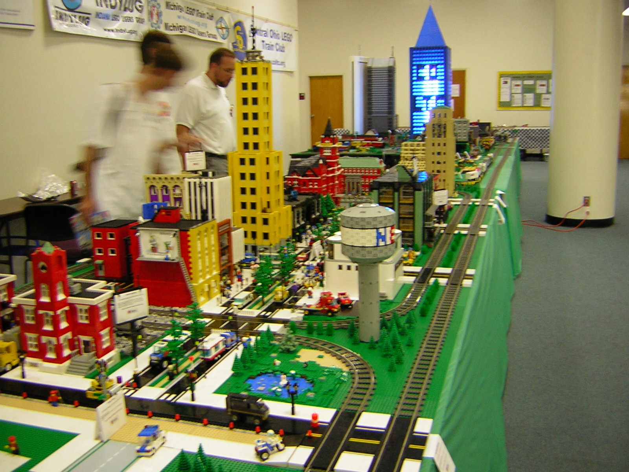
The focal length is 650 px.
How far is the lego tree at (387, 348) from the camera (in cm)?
190.5
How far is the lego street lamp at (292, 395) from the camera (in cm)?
154.7
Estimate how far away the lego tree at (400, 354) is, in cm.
183.3
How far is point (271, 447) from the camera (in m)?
1.363
